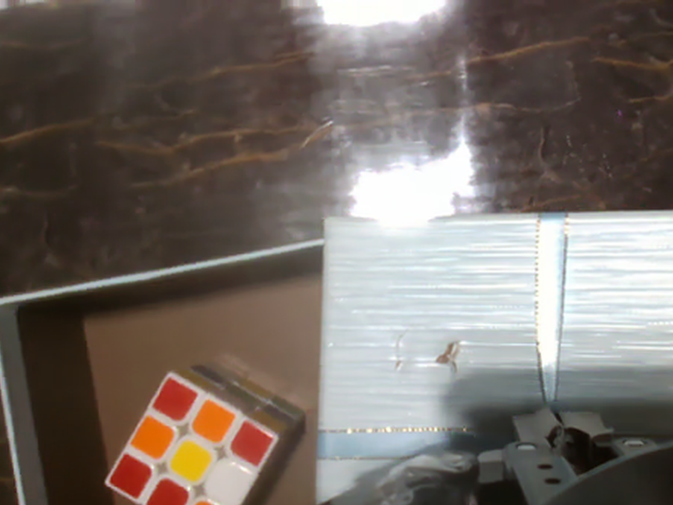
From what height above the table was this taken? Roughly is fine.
About 35 centimeters.

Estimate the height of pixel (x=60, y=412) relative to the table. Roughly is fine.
About 3 centimeters.

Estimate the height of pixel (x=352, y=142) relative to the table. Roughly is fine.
About 0 centimeters.

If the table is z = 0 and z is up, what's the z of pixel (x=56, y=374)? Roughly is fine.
About 3 centimeters.

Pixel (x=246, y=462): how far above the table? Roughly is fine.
About 6 centimeters.

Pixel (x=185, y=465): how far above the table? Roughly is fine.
About 6 centimeters.

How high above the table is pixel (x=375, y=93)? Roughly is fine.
About 0 centimeters.

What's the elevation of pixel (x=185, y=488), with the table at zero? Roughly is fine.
About 6 centimeters.

